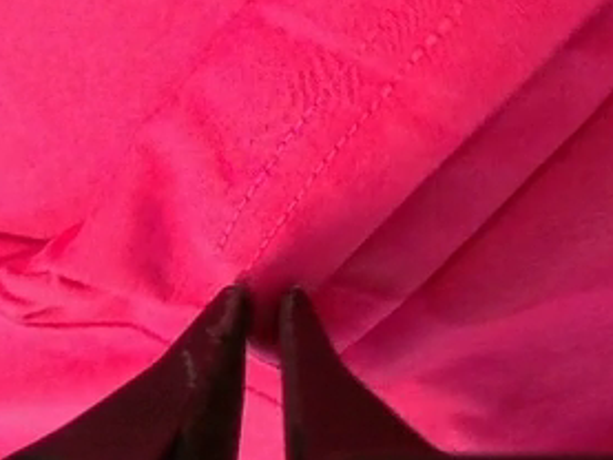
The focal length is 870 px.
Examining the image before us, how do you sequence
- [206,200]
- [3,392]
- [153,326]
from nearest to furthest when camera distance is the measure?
[206,200] < [153,326] < [3,392]

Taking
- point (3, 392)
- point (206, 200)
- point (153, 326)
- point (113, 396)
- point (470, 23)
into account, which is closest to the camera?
point (113, 396)

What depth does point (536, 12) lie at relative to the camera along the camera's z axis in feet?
0.397

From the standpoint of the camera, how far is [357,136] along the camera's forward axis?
0.136 metres

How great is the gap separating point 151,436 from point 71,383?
122 mm

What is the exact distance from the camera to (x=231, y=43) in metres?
0.143

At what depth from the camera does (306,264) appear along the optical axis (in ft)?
0.491

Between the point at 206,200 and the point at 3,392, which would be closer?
the point at 206,200

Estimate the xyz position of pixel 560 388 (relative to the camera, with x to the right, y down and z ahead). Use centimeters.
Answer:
(4.6, 2.9, 16.0)

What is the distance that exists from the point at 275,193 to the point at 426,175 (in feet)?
0.083

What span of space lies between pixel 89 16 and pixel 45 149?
3.2 centimetres

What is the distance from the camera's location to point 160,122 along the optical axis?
156 millimetres

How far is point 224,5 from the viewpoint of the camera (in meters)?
0.142

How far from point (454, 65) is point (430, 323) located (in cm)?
5.1

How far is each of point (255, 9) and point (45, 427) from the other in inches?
4.92

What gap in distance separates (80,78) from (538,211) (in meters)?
0.085

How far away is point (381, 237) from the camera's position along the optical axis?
150 mm

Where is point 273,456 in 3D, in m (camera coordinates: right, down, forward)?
(-0.007, 0.050, 0.192)

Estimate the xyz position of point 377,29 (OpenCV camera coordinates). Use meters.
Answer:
(0.011, -0.030, 0.129)

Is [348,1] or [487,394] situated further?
[487,394]

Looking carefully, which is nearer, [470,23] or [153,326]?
[470,23]

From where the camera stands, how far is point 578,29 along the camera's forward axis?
0.124 metres

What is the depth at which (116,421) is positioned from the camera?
90mm
